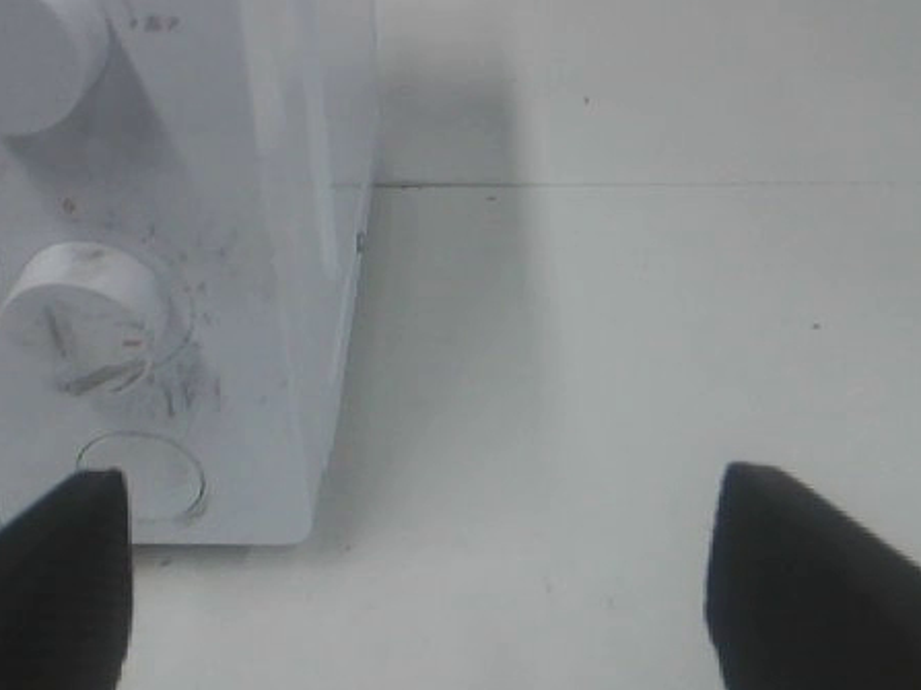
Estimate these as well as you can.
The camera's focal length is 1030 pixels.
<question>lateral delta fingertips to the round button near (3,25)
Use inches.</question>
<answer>Left by 3.1 inches</answer>
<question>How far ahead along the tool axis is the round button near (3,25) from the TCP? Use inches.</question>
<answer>4.2 inches</answer>
